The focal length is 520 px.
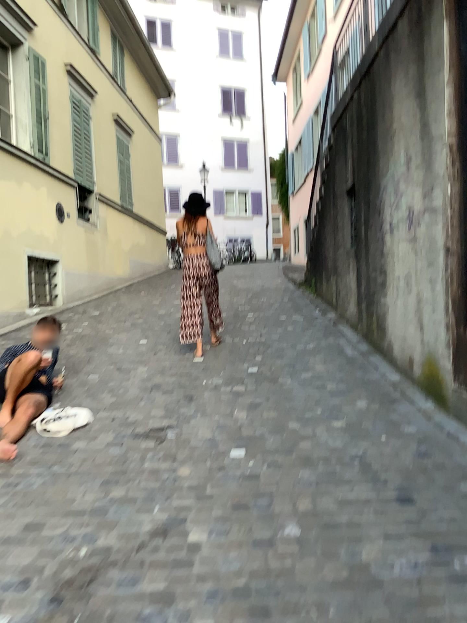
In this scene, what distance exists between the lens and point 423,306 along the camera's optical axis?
3.82m

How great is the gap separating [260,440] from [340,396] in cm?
106

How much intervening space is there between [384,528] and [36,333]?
300 centimetres

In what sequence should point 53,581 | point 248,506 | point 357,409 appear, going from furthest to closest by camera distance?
1. point 357,409
2. point 248,506
3. point 53,581

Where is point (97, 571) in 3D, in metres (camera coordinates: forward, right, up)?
(2.01, -0.52, -1.04)

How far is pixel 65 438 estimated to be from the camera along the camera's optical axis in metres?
3.29

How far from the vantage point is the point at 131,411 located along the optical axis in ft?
12.3

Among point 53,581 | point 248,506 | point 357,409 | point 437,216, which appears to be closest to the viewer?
point 53,581

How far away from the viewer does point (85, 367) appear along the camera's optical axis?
478cm

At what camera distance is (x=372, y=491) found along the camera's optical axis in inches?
104

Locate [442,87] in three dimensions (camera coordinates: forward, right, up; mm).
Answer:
(3357, 1363, 1407)

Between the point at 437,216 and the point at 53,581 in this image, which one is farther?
the point at 437,216

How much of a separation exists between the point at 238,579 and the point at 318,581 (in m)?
0.30

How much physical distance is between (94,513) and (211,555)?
63 cm

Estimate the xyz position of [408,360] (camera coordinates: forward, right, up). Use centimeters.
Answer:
(410, 140, -44)

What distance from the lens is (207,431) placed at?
11.2 feet

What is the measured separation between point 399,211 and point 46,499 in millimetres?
3377

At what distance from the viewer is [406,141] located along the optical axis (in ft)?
13.7

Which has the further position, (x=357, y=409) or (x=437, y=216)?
(x=357, y=409)

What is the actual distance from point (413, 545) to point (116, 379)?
114 inches

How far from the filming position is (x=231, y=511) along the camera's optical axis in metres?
2.45

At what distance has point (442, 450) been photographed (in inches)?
122
